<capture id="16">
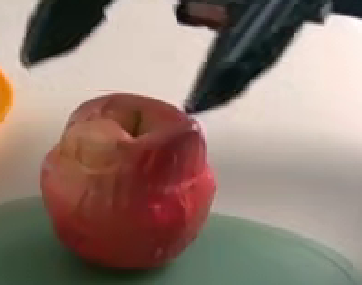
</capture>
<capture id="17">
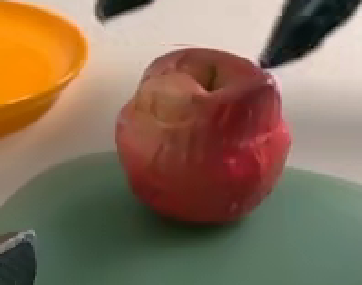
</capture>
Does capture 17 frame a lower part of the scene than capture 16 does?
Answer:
yes
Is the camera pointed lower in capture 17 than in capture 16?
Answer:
yes
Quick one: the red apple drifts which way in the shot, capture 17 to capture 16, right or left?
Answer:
left
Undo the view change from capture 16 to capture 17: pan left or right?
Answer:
right
